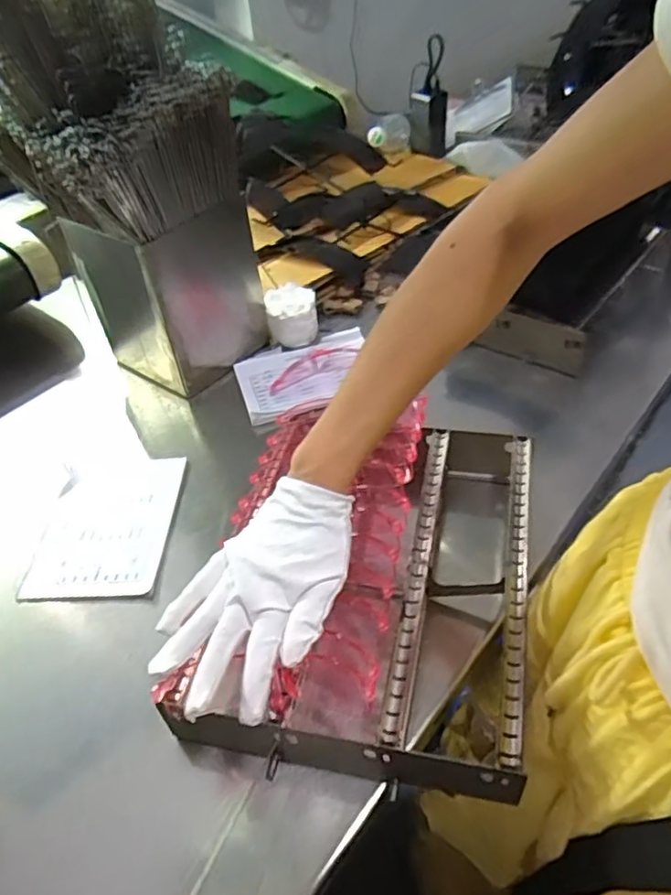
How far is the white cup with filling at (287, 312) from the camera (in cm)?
84.1
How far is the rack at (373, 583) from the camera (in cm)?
53.0
